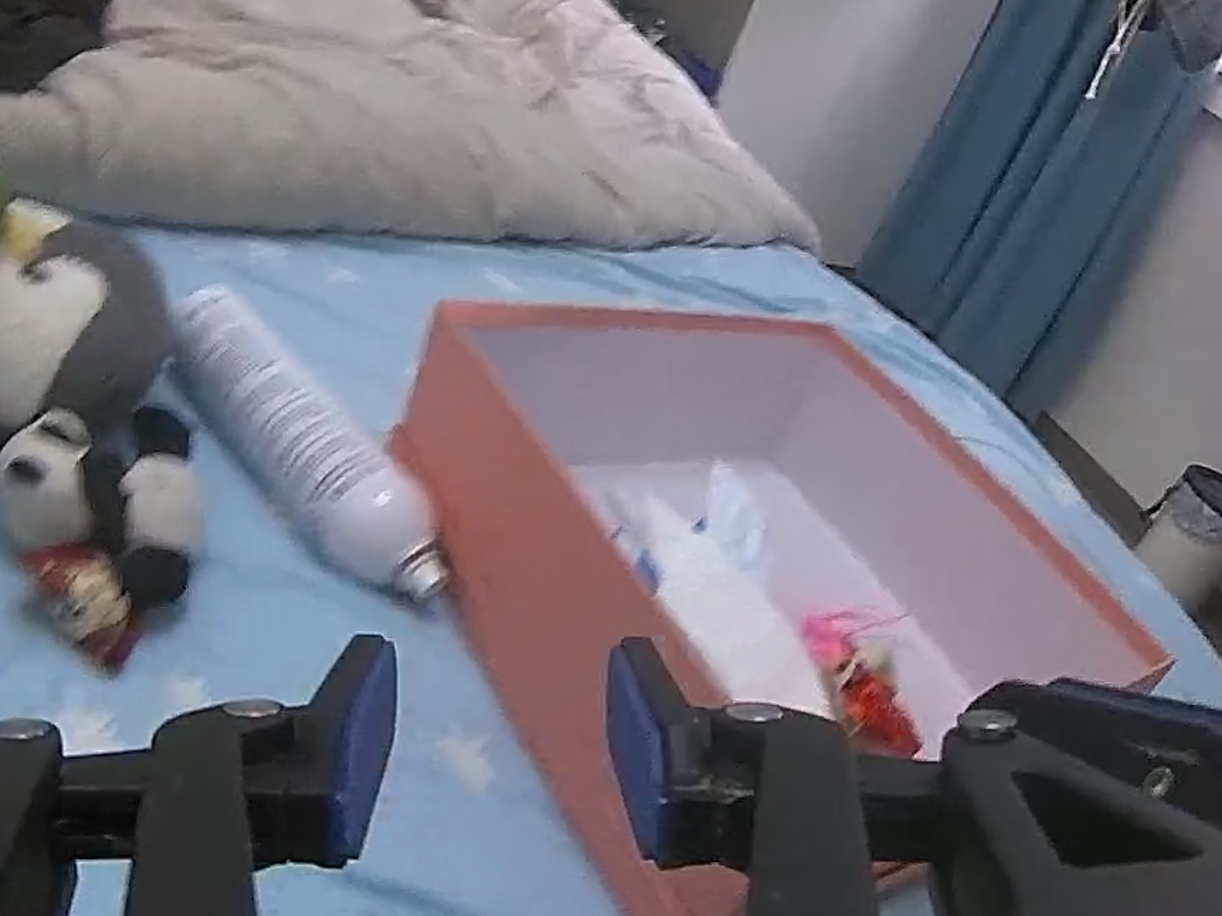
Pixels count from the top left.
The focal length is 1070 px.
Operator: With the camera looking straight north, which compass direction, west or east, leads from the white spray bottle at (295,433) toward the red packet at (80,610)?
a. west
b. east
Robot: a
Operator: To line the red packet at (80,610) up vertically with the white spray bottle at (295,433) in the picture, must the red packet at (80,610) slide to the right?
a. yes
b. no
Robot: a
